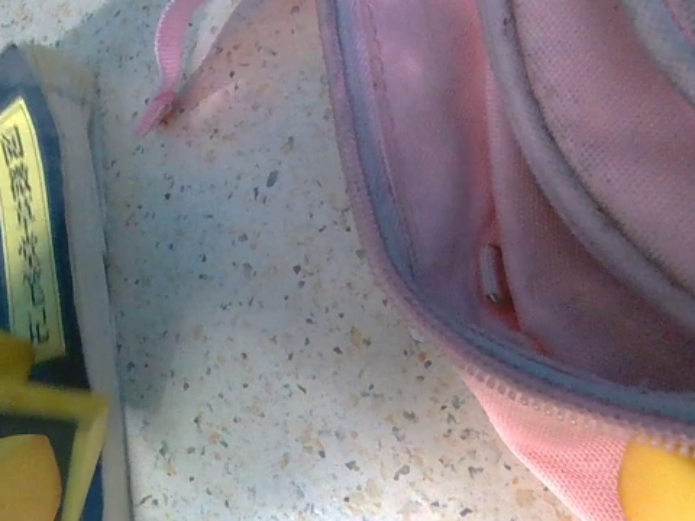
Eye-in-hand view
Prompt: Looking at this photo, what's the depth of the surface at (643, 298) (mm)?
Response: About 102 millimeters

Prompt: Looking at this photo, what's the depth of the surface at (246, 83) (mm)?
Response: About 181 millimeters

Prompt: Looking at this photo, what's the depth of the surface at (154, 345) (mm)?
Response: About 181 millimeters

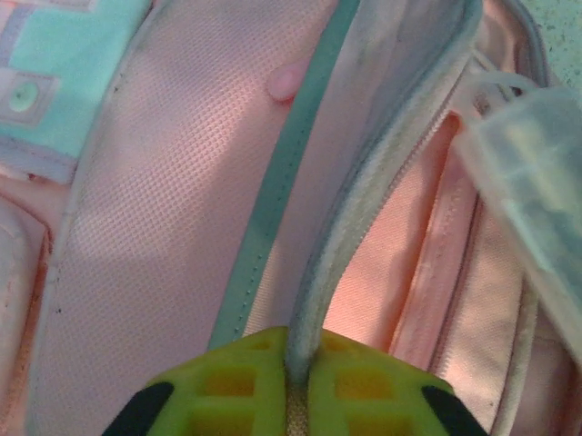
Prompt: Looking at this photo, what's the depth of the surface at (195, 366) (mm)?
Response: About 69 millimeters

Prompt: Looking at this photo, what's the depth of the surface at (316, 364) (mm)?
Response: About 70 millimeters

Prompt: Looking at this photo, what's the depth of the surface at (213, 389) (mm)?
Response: About 68 millimeters

